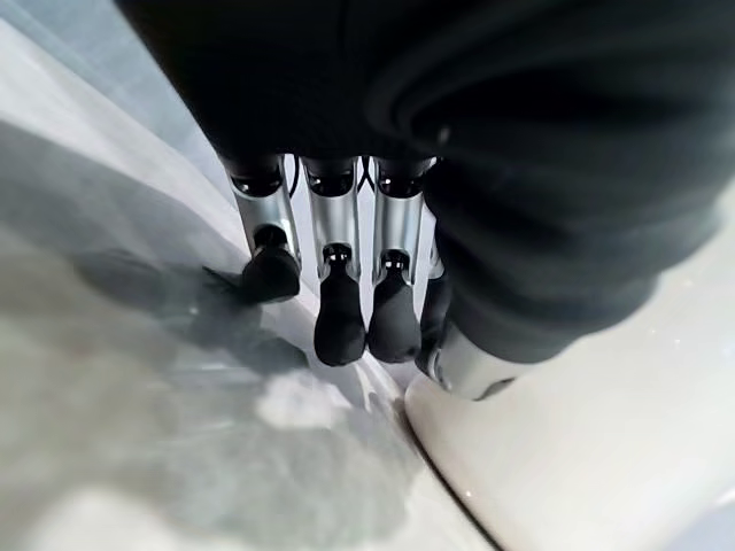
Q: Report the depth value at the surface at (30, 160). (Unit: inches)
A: About 3.4 in from the camera.
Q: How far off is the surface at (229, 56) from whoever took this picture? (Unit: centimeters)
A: 6.1 cm.
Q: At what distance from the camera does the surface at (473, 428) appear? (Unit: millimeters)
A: 134 mm from the camera.
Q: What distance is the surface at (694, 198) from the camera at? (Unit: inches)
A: Somewhere near 2.0 in.
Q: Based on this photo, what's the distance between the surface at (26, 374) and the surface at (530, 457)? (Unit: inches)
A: Close to 6.0 in.
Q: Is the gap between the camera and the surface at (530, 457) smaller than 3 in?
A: no
